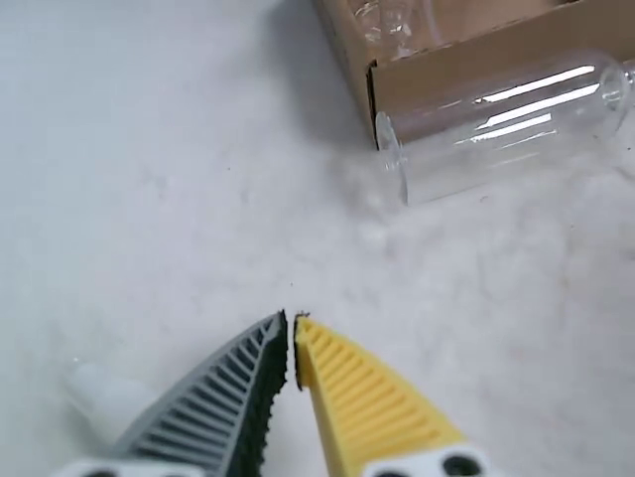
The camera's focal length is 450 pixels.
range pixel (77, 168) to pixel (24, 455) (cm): 15
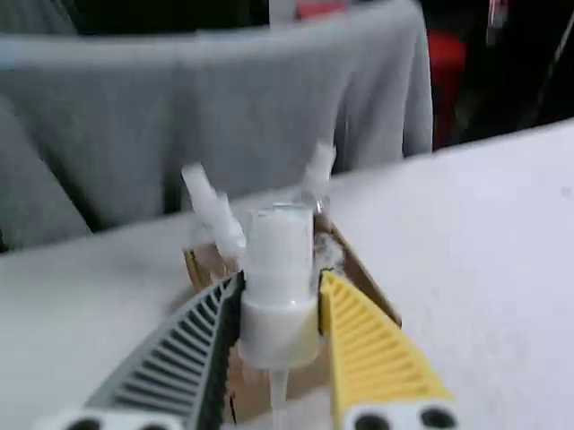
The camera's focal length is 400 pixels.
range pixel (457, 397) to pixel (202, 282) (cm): 25
